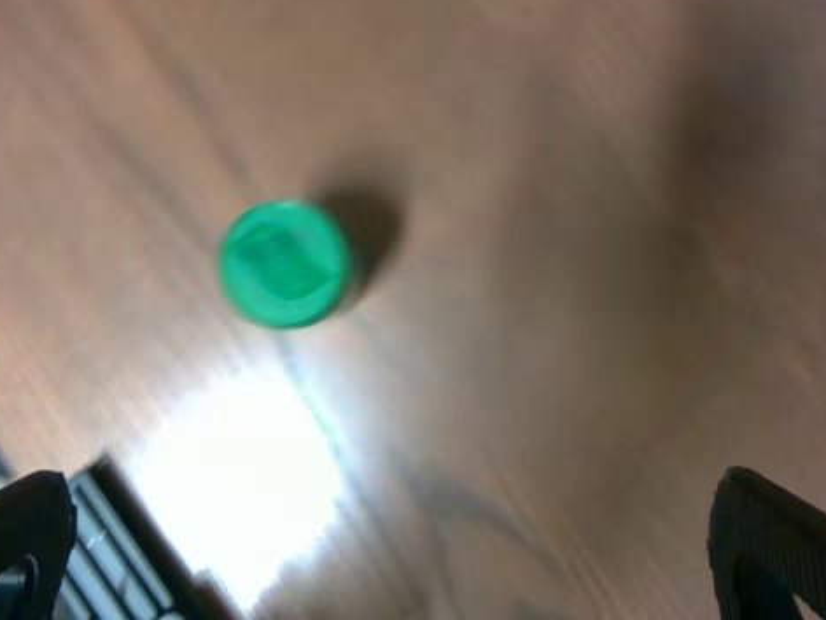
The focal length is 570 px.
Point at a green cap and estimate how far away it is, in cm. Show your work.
Location: (282, 253)
Endpoints: (221, 264), (350, 264)
Apparent size = 350 − 221 = 129 px
True size ≈ 6.6 cm
Depth = focal length × true size ÷ apparent size = 570 × 6.6 ÷ 129 = 29.2 cm
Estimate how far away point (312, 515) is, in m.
0.367
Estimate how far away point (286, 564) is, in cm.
36.8
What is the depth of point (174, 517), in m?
0.378
